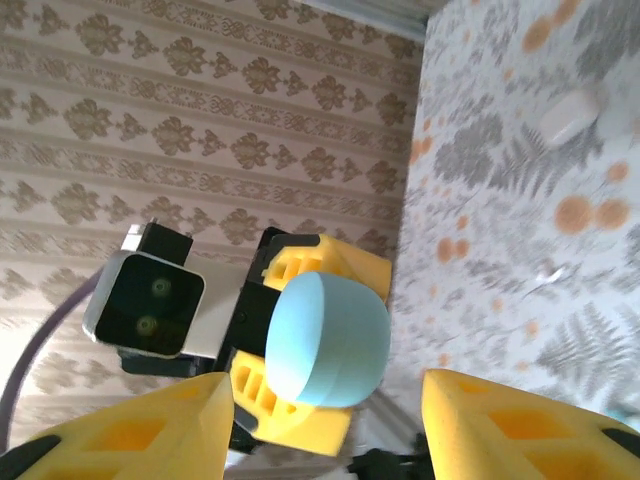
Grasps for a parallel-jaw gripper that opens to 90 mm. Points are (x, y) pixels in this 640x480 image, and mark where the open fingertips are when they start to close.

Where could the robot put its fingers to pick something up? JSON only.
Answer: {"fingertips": [[549, 150], [600, 86]]}

